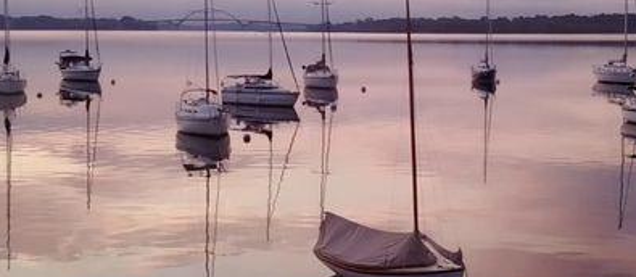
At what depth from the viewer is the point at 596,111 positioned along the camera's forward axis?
64.6 m

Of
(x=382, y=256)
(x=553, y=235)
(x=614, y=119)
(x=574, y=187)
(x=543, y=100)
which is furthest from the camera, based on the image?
(x=543, y=100)

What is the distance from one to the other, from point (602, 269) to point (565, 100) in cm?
5339

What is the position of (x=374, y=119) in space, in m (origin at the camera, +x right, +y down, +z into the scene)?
(3.40, -1.11, 59.75)

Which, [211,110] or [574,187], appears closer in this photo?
[574,187]

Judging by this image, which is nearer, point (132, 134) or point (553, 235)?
point (553, 235)

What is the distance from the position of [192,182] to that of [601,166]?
16117 mm

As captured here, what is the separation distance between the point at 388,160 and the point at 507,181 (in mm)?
6820

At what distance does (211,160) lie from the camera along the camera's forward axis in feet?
139

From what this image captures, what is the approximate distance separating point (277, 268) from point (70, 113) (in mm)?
43787

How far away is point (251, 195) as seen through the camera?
33.5m

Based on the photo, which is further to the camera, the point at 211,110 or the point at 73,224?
the point at 211,110

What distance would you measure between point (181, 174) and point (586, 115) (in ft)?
107

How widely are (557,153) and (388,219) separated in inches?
679

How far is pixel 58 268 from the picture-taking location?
2383 centimetres

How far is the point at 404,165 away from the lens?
4004 cm

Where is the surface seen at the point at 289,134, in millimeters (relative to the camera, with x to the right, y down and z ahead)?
(-1446, -213, 51780)

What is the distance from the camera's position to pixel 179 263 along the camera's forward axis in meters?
24.3

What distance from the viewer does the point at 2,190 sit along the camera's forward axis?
113 feet

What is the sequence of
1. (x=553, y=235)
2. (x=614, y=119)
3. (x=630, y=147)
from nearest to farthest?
(x=553, y=235) → (x=630, y=147) → (x=614, y=119)

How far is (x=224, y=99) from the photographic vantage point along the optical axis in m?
66.3

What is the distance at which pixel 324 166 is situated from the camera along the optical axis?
39758 millimetres

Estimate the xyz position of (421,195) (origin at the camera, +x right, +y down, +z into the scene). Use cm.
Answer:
(340, 188, 3282)
